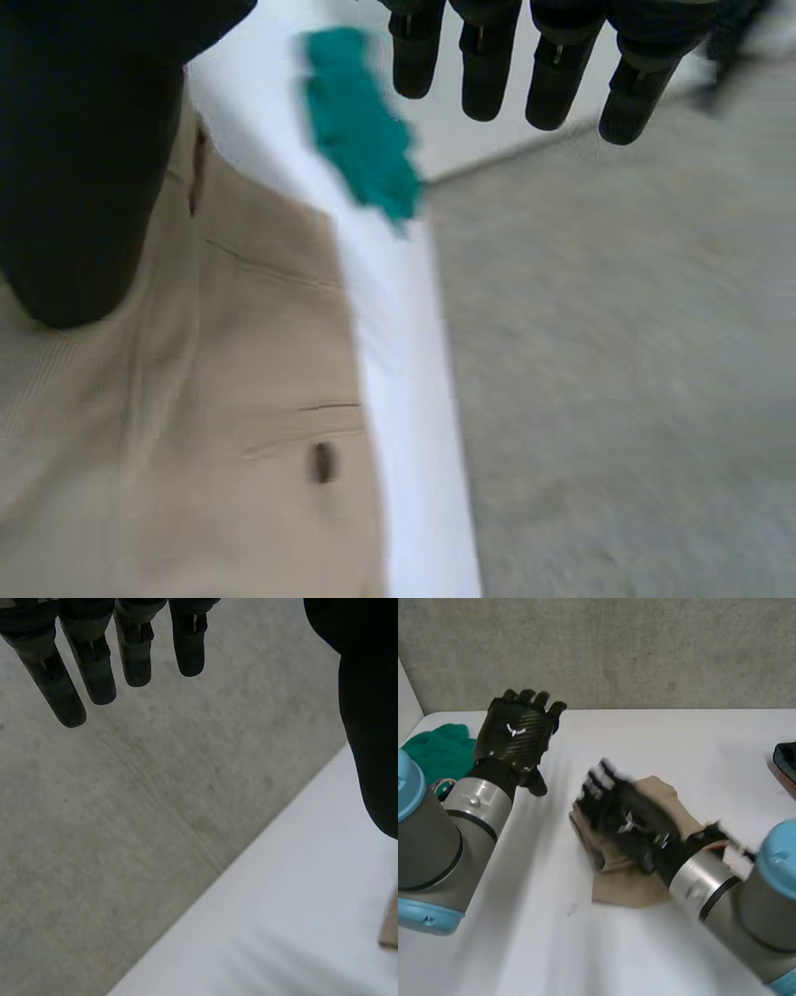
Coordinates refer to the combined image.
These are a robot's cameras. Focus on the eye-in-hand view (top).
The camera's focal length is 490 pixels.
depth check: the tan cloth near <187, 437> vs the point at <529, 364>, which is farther the point at <529, 364>
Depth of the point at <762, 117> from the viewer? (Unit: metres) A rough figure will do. 0.74 m
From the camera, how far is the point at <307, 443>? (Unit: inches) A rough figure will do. 13 in
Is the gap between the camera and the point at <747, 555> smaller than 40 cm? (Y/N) N
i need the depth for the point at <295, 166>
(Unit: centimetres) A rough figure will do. 44 cm
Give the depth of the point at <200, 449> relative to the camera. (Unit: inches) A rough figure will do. 10 in
